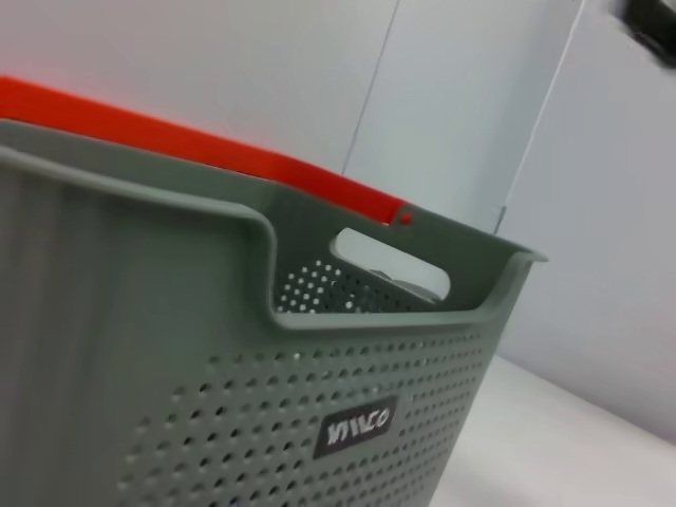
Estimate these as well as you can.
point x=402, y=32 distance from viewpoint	61.9 centimeters.
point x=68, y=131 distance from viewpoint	40.8 centimeters.
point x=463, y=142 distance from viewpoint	77.8 centimeters.
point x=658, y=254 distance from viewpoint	82.0 centimeters.
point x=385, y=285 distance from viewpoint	50.1 centimeters.
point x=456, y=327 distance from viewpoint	34.1 centimeters.
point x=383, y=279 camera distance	50.5 centimeters.
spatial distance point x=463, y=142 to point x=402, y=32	19.9 centimeters.
